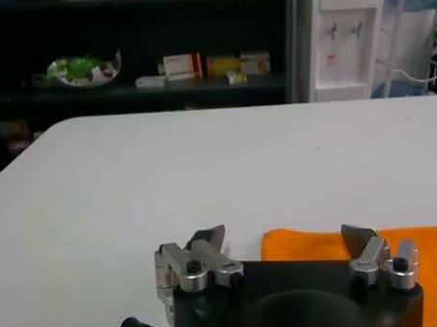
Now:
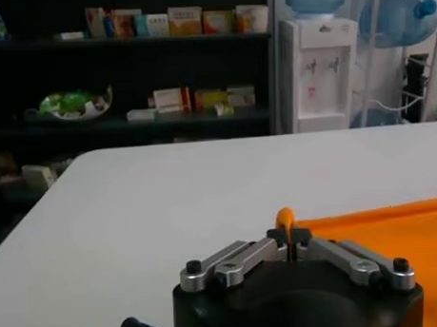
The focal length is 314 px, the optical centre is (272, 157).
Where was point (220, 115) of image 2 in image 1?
[232, 83]
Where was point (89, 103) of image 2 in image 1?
[97, 68]
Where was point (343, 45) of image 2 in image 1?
[368, 7]
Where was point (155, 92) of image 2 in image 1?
[165, 58]
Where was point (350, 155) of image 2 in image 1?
[372, 131]
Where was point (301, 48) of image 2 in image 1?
[321, 9]
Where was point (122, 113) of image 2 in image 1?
[131, 80]
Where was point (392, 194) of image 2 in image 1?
[425, 183]
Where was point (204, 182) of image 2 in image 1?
[192, 160]
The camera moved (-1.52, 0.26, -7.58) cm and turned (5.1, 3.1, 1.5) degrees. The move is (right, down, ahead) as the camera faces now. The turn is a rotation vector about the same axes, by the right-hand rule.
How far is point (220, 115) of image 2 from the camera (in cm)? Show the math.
Same point in image 1: (232, 83)
Lens distortion: small
Corrected for the turn = (232, 83) rotated by (-5.1, -3.1, -1.5) degrees = (214, 113)
Disparity in x = 214 - 220 = -6 px, too small to triangulate
Depth by eye ≈ 154.0 cm
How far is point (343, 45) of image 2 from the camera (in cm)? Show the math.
Same point in image 1: (368, 7)
Lens distortion: small
Corrected for the turn = (368, 7) rotated by (-5.1, -3.1, -1.5) degrees = (343, 40)
Disparity in y = 40 - 45 = -5 px, too small to triangulate
Depth by eye ≈ 136.3 cm
